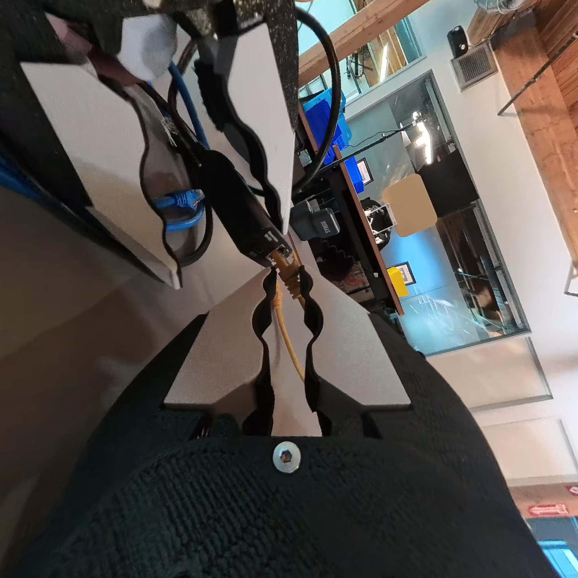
closer to viewer point (169, 429) vs point (408, 75): Point (169, 429).
point (232, 152) vs point (97, 206) closest: Point (97, 206).
distance camera to point (381, 43): 344.7 centimeters.
real distance point (97, 206) to point (169, 429): 8.5 centimeters.
camera range to point (504, 210): 315.3 centimeters.
point (287, 249) camera distance: 13.4 centimeters.
measured distance point (232, 152) to point (287, 249): 28.1 centimeters.
